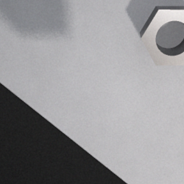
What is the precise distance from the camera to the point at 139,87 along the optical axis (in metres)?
0.18

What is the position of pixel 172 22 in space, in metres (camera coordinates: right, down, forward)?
(0.050, -0.043, 0.162)

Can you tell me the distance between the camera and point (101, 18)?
0.547 feet

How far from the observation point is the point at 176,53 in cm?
15.6

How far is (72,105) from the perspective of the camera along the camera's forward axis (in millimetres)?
194

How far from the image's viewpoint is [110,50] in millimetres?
174

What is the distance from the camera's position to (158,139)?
0.648 feet

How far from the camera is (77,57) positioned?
0.587 feet

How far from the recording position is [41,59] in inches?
7.19

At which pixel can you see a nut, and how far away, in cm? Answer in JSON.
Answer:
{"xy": [180, 50], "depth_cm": 15.6}
